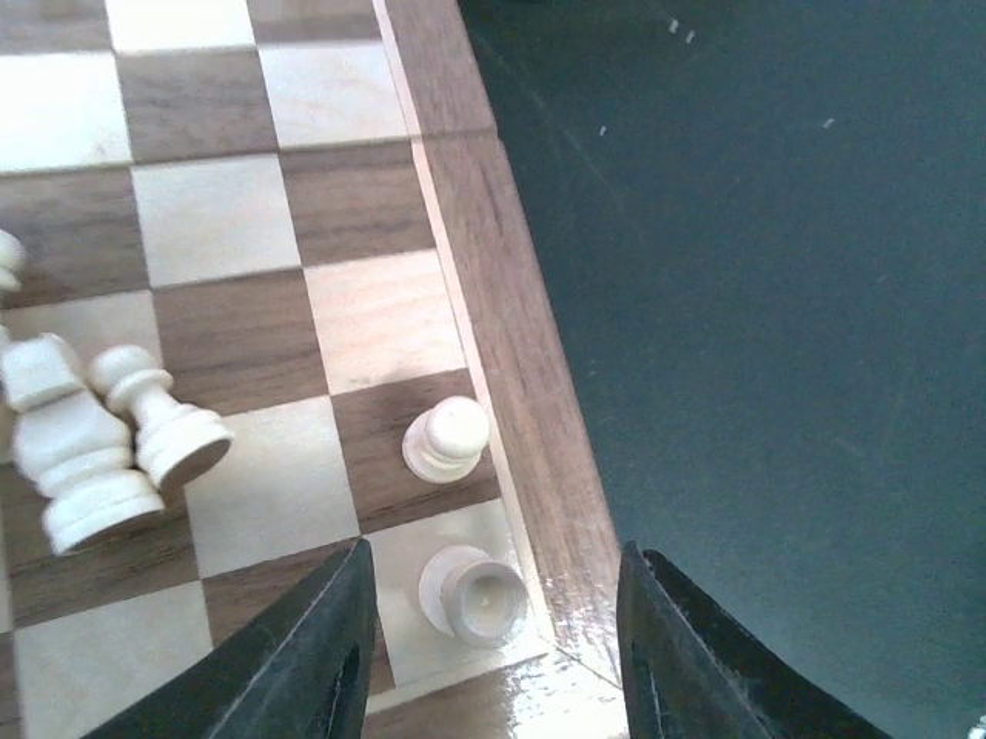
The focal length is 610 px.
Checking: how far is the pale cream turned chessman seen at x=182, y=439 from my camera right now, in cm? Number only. 11
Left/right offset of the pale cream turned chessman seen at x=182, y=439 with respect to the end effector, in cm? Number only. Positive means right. -6
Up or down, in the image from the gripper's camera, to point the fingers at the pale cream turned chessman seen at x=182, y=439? up
